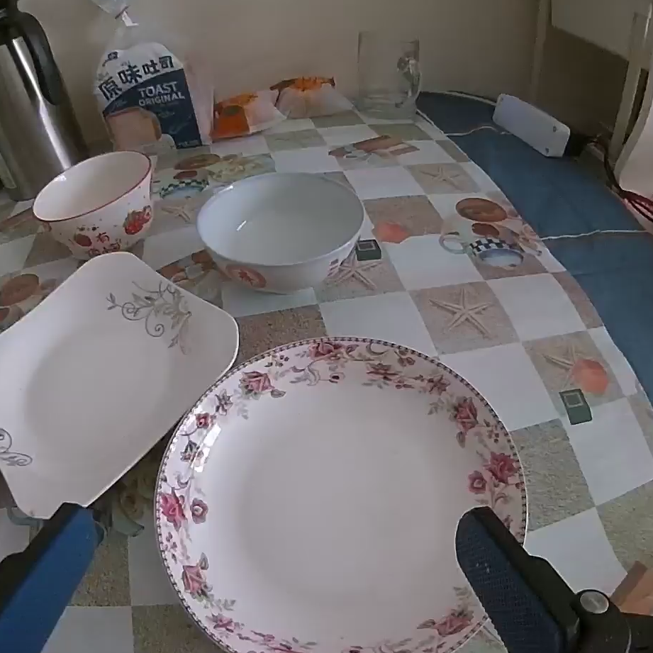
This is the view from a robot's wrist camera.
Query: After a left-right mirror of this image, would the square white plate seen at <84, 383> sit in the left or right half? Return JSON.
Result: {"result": "right"}
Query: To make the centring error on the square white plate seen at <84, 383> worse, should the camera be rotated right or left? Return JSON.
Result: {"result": "right"}
